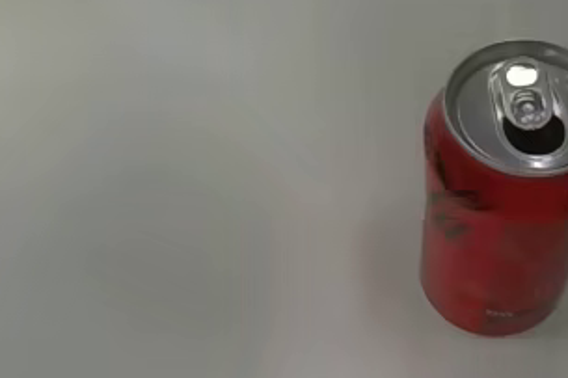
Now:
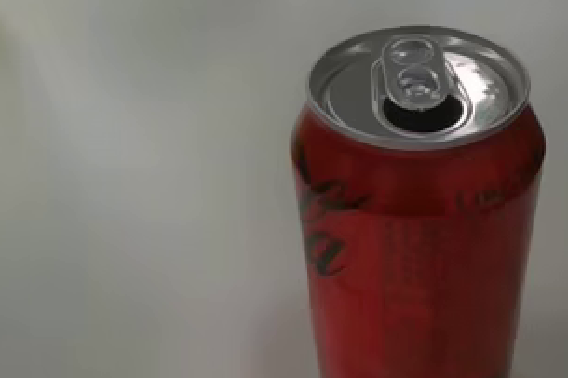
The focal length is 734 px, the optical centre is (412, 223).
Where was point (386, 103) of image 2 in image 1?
[504, 122]
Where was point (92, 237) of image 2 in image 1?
[199, 148]
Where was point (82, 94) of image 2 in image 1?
out of view
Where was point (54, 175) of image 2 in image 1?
[149, 83]
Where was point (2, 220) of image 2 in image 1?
[116, 132]
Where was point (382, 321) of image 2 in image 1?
[489, 268]
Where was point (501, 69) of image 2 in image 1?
out of view
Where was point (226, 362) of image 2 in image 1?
[337, 263]
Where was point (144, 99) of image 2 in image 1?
out of view
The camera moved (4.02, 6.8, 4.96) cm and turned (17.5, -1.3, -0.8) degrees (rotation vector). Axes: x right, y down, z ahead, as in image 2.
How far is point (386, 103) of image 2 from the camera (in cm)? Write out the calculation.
Match in image 1: (504, 122)
Lens distortion: small
With the camera's turn undone = (504, 122) rotated by (-17.5, 1.3, 0.8) degrees = (521, 349)
Shift in y = 349 − 103 = 246 px
Pixels from centre = 349 − 223 = 126 px
Depth = (focal length × move down − pixels from centre × move ahead) / shift = (734 × 6.8 − 126 × 4.96) / 246 = (4991.2 − 624.96) / 246 = 4366.24 / 246 = 17.7 cm
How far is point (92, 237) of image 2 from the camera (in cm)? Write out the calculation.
Match in image 1: (199, 148)
Lens distortion: small
With the camera's turn undone = (199, 148) rotated by (-17.5, 1.3, 0.8) degrees = (213, 371)
Shift in y = 371 − 237 = 134 px
Pixels from centre = 371 − 223 = 148 px
Depth = (focal length × move down − pixels from centre × move ahead) / shift = (734 × 6.8 − 148 × 4.96) / 134 = (4991.2 − 734.08) / 134 = 4257.12 / 134 = 31.8 cm
